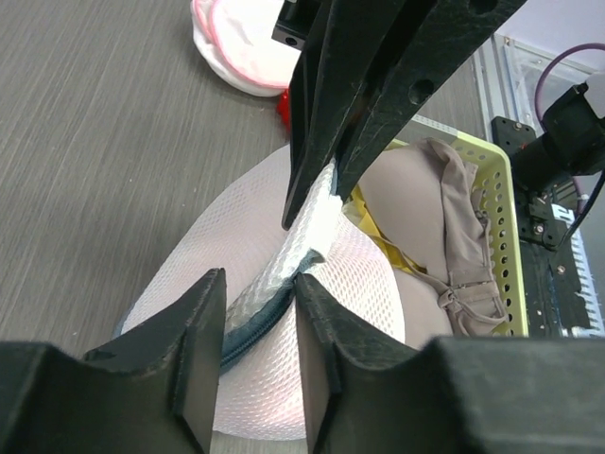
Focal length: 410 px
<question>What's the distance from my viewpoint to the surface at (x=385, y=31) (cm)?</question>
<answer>Approximately 13.5 centimetres.</answer>
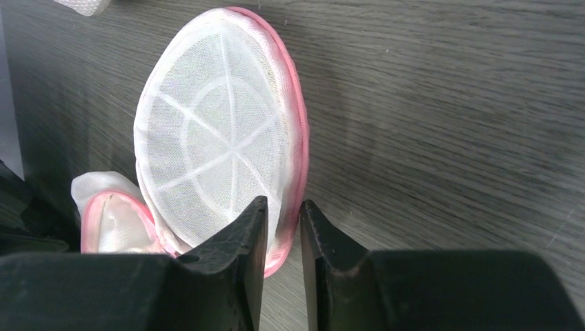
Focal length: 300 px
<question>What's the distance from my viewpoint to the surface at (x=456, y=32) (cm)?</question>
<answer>Approximately 11.2 centimetres.</answer>
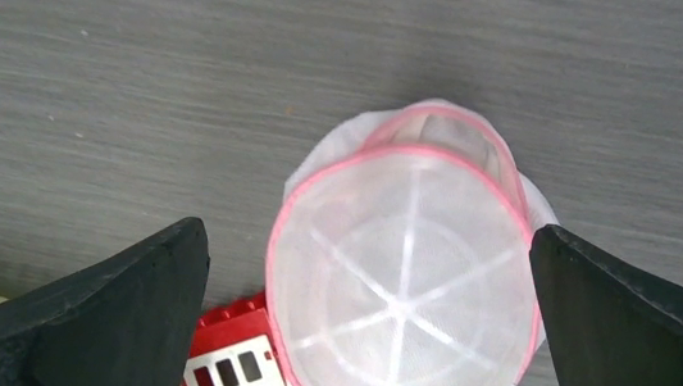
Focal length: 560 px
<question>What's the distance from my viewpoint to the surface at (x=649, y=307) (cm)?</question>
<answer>Approximately 8.5 centimetres.</answer>
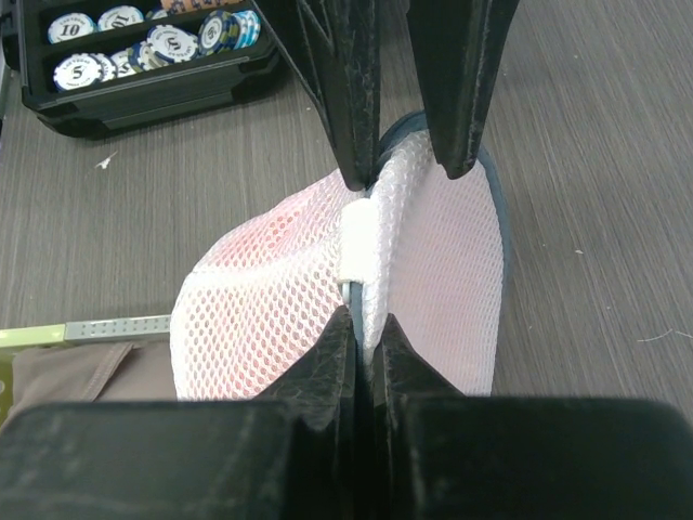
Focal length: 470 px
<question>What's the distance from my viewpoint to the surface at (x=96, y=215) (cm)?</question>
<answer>Approximately 41.7 centimetres.</answer>
